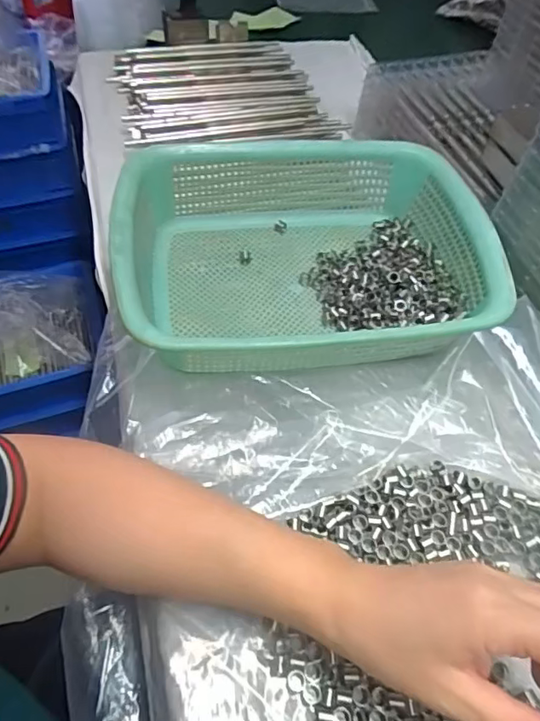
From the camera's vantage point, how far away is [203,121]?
0.631 meters

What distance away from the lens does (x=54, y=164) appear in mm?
1073

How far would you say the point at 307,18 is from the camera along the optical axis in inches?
35.64

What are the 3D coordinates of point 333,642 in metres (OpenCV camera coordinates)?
(0.030, 0.133, 0.248)

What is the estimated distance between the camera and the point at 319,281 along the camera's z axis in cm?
48.3

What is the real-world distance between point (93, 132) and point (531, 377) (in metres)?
0.584

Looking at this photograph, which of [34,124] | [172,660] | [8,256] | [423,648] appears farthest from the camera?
[8,256]

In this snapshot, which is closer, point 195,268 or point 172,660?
point 172,660

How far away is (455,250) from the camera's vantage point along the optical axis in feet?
1.526

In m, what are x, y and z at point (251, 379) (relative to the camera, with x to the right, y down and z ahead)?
(-0.014, 0.015, 0.410)

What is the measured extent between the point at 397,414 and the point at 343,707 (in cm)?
19.6

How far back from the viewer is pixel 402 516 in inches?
13.77

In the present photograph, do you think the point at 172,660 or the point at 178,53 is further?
the point at 178,53

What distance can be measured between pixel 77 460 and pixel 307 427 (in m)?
0.154

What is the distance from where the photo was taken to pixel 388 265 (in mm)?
484

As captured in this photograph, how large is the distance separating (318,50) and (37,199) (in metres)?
0.643

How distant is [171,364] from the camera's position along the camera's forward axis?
414mm

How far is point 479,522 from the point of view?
1.155 feet

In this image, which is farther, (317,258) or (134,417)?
(317,258)

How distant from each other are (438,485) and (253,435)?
5.28 inches

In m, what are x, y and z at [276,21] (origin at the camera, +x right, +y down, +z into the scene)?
(0.011, -0.563, 0.873)

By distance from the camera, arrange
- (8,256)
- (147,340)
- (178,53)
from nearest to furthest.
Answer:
(147,340) → (178,53) → (8,256)

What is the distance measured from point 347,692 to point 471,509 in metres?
0.143
